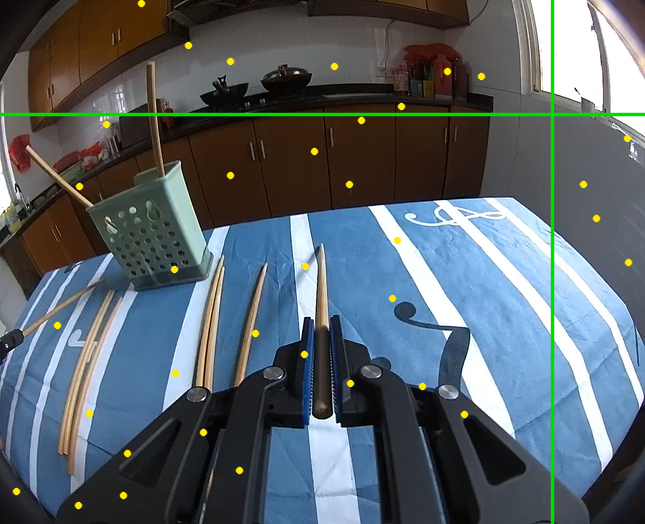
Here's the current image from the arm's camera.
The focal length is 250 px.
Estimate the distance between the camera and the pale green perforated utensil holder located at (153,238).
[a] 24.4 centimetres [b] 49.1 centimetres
[a]
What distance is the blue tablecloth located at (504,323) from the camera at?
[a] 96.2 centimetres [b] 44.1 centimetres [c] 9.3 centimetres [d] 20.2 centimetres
[d]
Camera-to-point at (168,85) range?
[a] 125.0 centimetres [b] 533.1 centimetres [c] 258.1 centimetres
[a]
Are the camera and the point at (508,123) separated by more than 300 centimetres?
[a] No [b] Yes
[a]
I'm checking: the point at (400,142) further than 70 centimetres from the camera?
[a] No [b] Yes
[b]
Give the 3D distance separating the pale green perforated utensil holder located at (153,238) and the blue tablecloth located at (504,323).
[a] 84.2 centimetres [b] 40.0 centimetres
[b]
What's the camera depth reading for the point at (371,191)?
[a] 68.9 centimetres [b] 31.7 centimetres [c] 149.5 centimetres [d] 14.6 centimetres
[c]
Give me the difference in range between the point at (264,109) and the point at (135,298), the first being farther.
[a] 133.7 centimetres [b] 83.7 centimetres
[b]
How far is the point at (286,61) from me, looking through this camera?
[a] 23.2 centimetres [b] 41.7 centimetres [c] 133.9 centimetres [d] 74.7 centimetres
[c]
